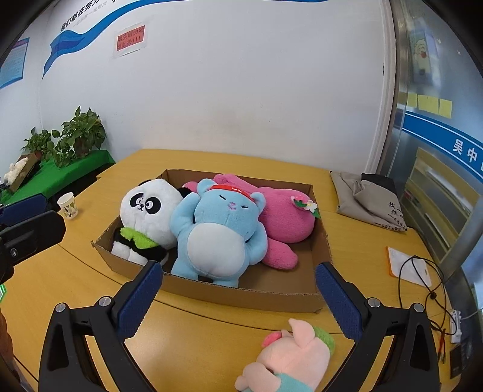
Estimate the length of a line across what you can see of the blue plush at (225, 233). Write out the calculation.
True size ≈ 18.1 cm
Opposite edges: (170, 223), (267, 242)
Size in the image = √((267 − 170)² + (242 − 223)²) = 99 px
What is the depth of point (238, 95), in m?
0.756
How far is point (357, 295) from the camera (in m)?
0.068
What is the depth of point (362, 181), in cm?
63.3
